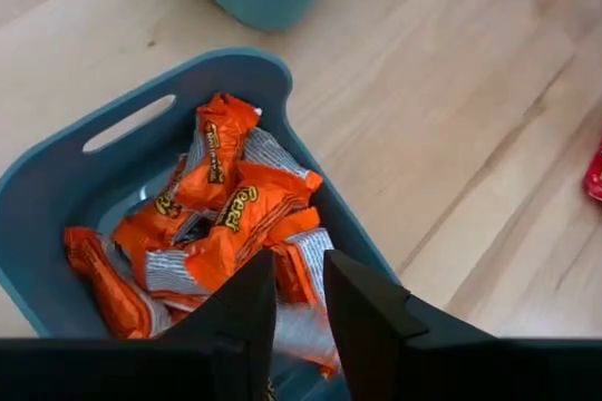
[request] Reading the image line by line, starting at the top like a page of text, which of the red shiny packet at (x=601, y=184) or the orange candy packet at (x=227, y=118) comes earlier?
[reply] the orange candy packet
[request] A gripper sweeps horizontally across the image from the left edge to the right edge. Which does it pass first, the orange candy packet at (x=227, y=118) or the red shiny packet at (x=601, y=184)?
[reply] the orange candy packet
[request] Held up as a printed transparency and seen from its printed side, which side of the red shiny packet at (x=601, y=184) would the orange candy packet at (x=227, y=118) be on, left or right?
[reply] left
